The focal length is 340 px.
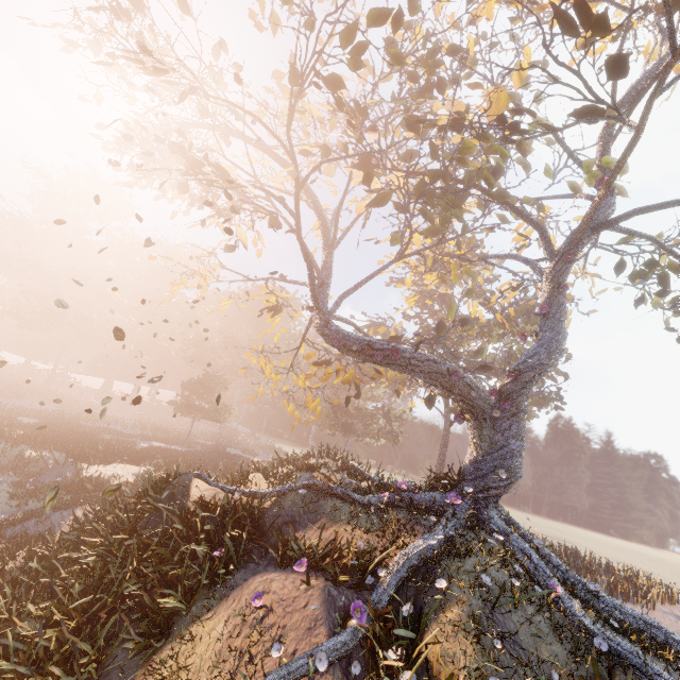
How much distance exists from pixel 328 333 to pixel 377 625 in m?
9.76

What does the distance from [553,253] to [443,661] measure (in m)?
13.2

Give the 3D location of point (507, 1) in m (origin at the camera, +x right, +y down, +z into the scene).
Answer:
(6.71, -13.56, 13.62)

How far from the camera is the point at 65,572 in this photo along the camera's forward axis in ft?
32.6

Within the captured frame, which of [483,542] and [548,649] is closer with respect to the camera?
[548,649]

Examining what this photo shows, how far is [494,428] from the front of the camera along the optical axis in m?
12.1

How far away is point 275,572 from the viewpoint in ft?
26.7

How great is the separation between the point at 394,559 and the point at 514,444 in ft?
19.2

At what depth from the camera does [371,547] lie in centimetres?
941

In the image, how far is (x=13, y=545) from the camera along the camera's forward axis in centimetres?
1197

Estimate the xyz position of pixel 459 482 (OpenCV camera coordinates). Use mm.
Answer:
(4035, 4824, 11477)

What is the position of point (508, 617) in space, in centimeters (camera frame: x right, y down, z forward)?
(366, 603, 738)

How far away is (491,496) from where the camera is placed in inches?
432

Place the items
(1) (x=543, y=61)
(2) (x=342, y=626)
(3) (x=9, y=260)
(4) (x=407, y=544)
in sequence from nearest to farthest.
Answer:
(2) (x=342, y=626) < (4) (x=407, y=544) < (1) (x=543, y=61) < (3) (x=9, y=260)

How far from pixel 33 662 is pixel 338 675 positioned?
6557mm

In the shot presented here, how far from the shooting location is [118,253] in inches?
2653

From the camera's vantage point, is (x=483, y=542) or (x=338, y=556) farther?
(x=483, y=542)

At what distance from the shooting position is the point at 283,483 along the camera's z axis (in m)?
12.2

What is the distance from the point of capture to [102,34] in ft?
49.8

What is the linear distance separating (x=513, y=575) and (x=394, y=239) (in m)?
12.1

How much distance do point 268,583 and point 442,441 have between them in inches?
1336

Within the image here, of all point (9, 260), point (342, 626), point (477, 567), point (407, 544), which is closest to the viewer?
point (342, 626)
